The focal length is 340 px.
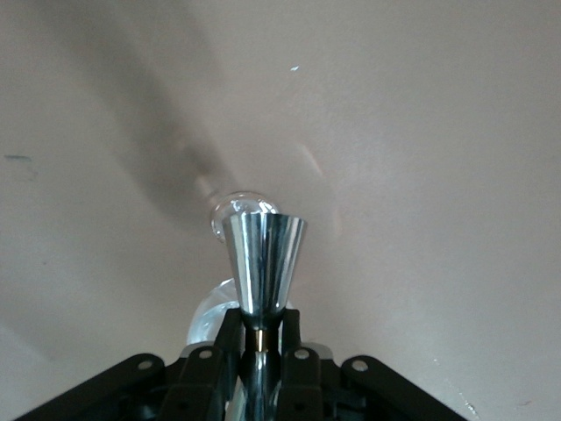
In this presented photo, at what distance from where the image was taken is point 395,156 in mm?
323

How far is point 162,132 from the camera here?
289 mm

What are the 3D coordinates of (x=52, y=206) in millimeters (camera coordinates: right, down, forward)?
(-219, -7, 318)

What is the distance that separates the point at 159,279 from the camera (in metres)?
0.381

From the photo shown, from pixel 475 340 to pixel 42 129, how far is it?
60.0 centimetres

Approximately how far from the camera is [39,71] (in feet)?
0.835

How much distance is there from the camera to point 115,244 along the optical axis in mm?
349

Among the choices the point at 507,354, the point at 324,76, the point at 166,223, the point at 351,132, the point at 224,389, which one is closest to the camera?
the point at 224,389

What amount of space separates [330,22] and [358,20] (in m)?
0.021

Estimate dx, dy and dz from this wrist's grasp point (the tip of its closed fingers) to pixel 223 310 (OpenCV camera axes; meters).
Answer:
(-0.030, 0.003, 0.065)

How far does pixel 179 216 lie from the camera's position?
0.337 metres

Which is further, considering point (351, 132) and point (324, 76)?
point (351, 132)

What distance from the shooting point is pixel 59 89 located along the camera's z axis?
0.862 ft

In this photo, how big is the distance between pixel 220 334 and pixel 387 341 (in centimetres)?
41.5

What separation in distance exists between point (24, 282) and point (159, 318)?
148 millimetres

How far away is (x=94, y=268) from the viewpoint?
0.364m

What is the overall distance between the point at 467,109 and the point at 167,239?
31.3 centimetres

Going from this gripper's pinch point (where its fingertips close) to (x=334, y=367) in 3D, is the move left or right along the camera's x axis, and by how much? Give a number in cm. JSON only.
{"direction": "right", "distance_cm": 2.8}

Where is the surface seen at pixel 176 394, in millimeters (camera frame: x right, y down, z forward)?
(-29, 49, 91)

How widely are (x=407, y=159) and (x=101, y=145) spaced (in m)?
0.278

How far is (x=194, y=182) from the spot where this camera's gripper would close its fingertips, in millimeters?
194

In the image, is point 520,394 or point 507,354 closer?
point 507,354

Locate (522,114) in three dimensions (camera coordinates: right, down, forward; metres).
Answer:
(0.221, -0.092, 0.310)

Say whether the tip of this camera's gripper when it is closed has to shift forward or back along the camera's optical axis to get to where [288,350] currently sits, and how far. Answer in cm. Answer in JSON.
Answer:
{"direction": "back", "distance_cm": 4.1}

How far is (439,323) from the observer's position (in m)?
0.475

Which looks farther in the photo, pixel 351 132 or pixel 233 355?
pixel 351 132

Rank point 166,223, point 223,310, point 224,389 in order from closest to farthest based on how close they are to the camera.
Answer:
1. point 224,389
2. point 223,310
3. point 166,223
